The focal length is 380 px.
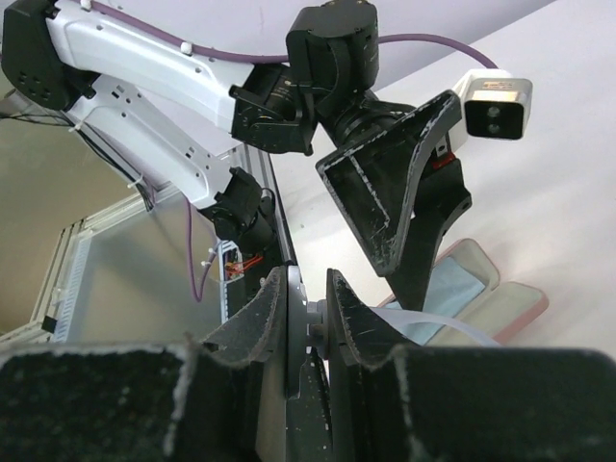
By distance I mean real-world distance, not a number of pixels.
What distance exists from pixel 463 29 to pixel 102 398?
0.89m

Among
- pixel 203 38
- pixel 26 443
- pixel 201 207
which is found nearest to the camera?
pixel 26 443

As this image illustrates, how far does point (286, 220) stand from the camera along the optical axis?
663mm

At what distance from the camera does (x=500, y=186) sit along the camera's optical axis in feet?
1.74

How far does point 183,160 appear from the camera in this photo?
485 mm

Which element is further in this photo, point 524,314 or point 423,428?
point 524,314

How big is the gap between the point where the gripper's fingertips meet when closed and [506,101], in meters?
0.21

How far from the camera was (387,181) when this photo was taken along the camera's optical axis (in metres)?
0.25

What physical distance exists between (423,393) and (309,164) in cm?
71.5

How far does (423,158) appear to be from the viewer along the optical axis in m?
0.24

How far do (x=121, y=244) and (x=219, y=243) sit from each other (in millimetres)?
289

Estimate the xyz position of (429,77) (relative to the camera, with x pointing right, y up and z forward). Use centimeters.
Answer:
(23.1, 30.6, 73.5)

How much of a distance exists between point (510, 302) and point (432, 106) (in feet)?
0.86

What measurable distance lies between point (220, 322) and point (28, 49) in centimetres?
41.1

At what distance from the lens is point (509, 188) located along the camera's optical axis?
0.52 metres

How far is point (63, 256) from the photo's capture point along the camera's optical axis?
893 mm

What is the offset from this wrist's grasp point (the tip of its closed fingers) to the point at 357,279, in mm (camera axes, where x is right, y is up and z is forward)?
(65, -48, 385)

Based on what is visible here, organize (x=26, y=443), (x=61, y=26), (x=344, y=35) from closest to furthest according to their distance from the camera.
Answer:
(x=26, y=443), (x=344, y=35), (x=61, y=26)

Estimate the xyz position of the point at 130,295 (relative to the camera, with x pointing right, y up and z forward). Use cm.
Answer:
(-34.7, -11.7, 71.5)

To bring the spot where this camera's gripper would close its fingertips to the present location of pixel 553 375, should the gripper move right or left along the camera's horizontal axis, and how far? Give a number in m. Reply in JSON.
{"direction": "right", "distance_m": 0.022}

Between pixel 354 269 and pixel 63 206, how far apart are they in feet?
4.94

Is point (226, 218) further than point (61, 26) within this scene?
Yes

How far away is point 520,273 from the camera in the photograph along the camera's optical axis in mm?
449

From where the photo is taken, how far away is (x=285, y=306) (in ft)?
0.35

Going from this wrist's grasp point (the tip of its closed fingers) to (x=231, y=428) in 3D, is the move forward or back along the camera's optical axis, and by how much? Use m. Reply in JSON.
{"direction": "back", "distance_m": 0.100}

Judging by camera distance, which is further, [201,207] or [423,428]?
[201,207]

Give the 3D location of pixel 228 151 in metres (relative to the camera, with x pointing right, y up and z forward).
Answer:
(-0.192, 0.188, 0.862)
